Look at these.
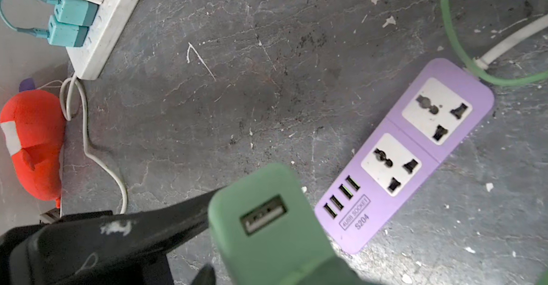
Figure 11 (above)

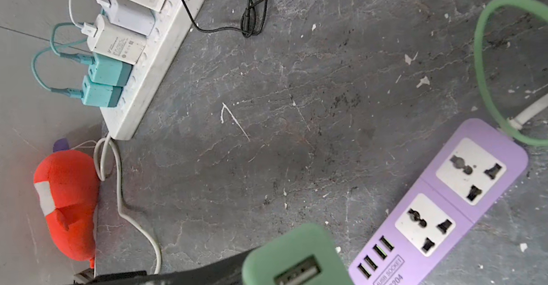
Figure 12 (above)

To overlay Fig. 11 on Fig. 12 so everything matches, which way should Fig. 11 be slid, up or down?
Down.
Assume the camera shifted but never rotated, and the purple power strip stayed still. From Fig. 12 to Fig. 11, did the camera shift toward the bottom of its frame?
Yes.
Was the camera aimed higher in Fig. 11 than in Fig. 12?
No.
